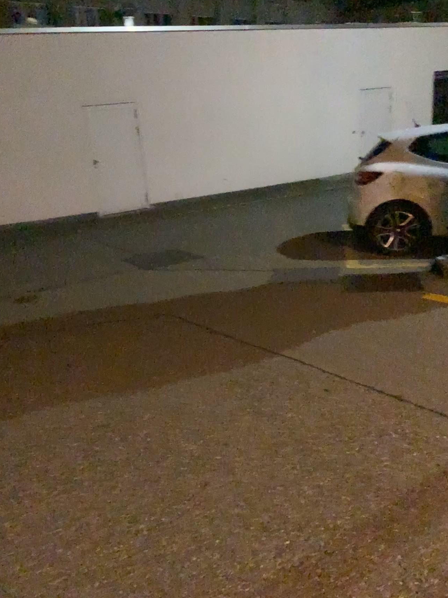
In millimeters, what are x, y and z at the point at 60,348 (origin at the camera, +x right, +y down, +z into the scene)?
(-1258, 380, 4261)

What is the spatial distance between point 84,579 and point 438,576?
1.25 meters

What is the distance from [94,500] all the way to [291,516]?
2.86 feet

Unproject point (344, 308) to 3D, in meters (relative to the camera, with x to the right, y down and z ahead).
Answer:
(0.98, 0.08, 4.55)

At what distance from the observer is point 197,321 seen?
458 centimetres

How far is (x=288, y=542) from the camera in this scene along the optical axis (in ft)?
6.94

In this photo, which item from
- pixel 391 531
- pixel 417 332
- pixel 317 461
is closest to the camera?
pixel 391 531

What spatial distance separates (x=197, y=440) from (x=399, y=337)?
5.78ft

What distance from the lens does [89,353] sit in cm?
413

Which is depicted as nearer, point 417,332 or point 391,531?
point 391,531

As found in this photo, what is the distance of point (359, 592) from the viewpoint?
1880mm

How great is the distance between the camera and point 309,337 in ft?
13.3

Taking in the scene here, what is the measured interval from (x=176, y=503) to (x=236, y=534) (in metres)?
0.34

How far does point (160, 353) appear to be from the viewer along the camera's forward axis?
13.2ft

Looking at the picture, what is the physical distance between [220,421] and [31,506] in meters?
1.04

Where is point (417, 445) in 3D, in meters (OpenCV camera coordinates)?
(0.91, 0.69, 2.64)

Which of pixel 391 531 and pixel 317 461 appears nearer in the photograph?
pixel 391 531

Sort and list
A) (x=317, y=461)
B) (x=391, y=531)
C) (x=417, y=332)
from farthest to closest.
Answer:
(x=417, y=332)
(x=317, y=461)
(x=391, y=531)

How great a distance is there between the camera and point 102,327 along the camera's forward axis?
4.66 metres

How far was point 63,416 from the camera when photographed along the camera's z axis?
3.23m

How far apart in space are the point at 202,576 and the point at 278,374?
166cm

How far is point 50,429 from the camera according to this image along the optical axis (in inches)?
122
